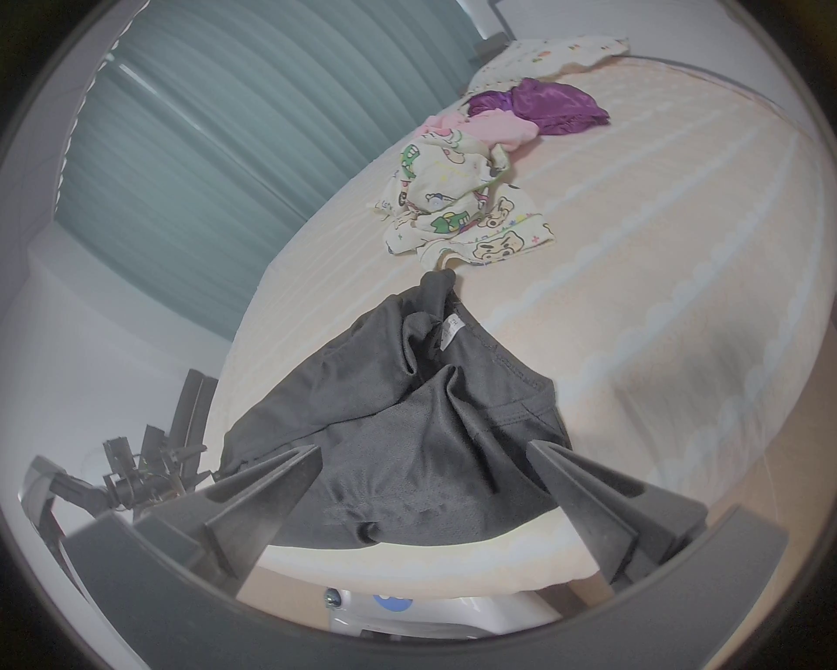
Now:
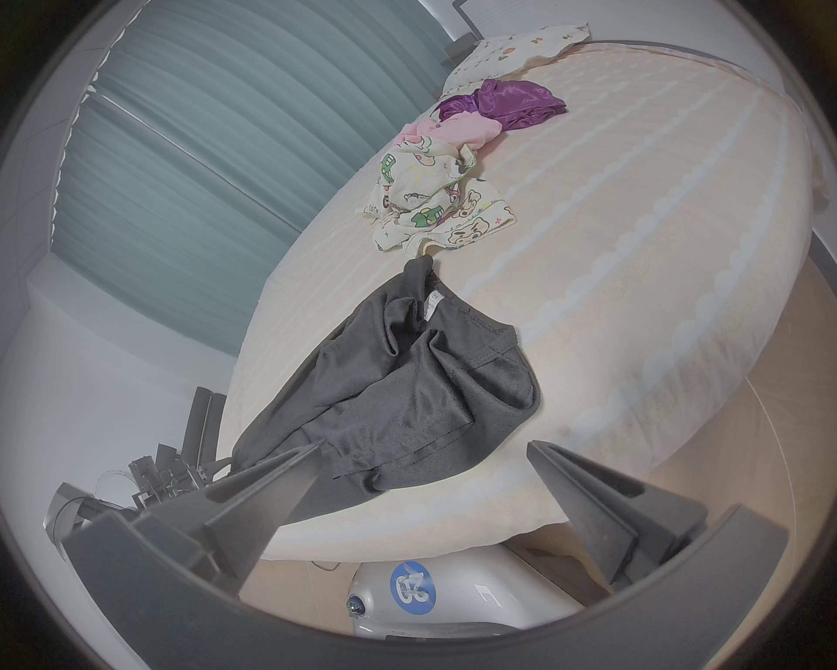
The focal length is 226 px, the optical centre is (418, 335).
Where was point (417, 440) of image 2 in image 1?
[424, 500]
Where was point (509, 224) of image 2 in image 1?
[548, 245]
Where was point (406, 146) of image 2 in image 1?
[432, 138]
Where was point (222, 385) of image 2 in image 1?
[215, 371]
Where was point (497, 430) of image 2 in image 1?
[521, 506]
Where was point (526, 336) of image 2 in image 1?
[565, 393]
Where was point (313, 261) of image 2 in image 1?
[316, 253]
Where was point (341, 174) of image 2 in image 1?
[353, 163]
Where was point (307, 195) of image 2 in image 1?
[316, 181]
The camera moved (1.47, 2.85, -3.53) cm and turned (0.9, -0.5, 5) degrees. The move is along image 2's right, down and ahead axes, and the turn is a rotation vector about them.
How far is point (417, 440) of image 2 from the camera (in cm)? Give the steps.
Same point in image 1: (424, 500)
Lens distortion: too large to triangulate
Depth ≈ 15.6 cm
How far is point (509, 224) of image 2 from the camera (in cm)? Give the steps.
Same point in image 1: (548, 245)
Lens distortion: too large to triangulate
Depth ≈ 21.3 cm
